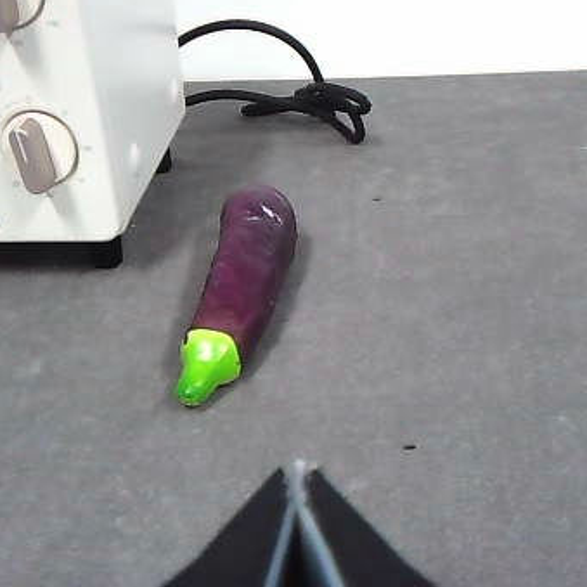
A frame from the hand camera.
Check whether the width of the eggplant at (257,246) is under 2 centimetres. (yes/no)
No.

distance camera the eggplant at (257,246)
Roughly 39.0 centimetres.

